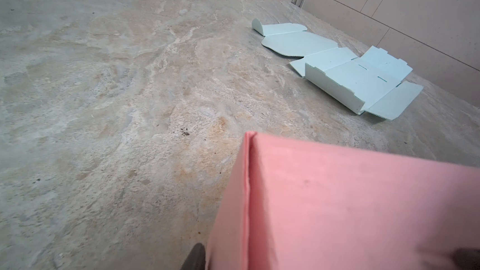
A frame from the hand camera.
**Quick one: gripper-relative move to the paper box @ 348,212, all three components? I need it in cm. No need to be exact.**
right 3, up 5 and back 3

